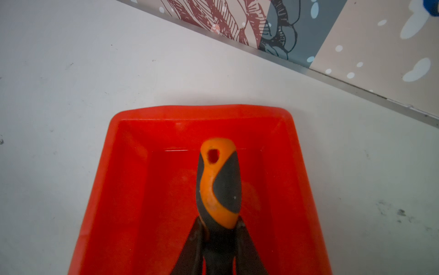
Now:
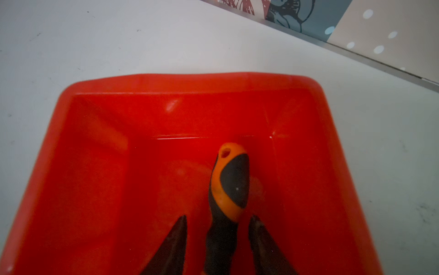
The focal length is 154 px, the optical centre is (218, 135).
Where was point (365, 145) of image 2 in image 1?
[336, 155]
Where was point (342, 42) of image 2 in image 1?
[321, 68]
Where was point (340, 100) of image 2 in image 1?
[317, 119]
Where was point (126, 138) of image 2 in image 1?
[147, 150]
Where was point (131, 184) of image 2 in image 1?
[151, 186]
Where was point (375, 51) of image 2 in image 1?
[348, 76]
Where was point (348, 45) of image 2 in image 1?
[327, 71]
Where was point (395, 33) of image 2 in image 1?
[361, 63]
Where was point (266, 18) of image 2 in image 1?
[258, 48]
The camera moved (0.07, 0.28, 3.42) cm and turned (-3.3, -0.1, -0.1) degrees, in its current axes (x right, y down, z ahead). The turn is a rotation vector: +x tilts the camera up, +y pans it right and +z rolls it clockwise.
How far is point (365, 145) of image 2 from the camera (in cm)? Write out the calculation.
Match in image 1: (336, 155)
Lens distortion: small
With the camera's turn undone = (336, 155) rotated by (3.3, 0.1, 0.1) degrees = (336, 146)
Parallax in x = 336 − 365 = -29 px
Pixels from centre = 336 − 218 = 118 px
Depth = (focal length × move right − pixels from centre × move ahead) ÷ parallax = (154 × 0.07 − 118 × 3.42) ÷ (-29) = (10.78 − 403.56) ÷ (-29) = -392.78 ÷ (-29) = 13.5 cm
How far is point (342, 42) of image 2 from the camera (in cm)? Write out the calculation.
Match in image 1: (321, 68)
Lens distortion: small, but non-square pixels can throw off triangulation
Depth ≈ 19.8 cm
